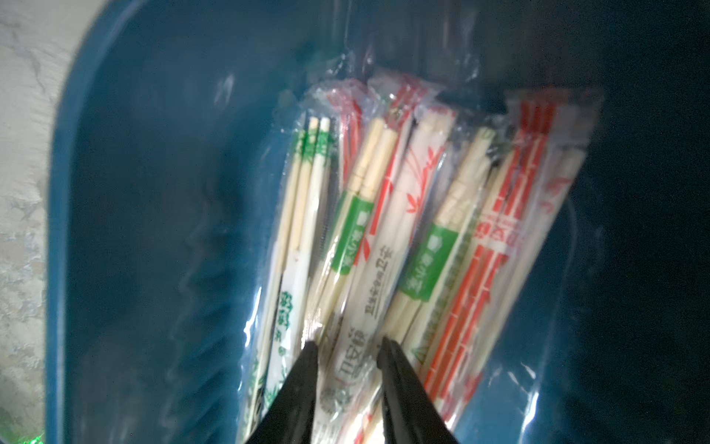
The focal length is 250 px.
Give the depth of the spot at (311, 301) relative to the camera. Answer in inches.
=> 4.0 in
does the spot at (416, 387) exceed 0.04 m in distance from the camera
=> yes
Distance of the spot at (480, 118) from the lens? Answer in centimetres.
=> 9.4 cm
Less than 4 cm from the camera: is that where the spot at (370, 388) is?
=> no
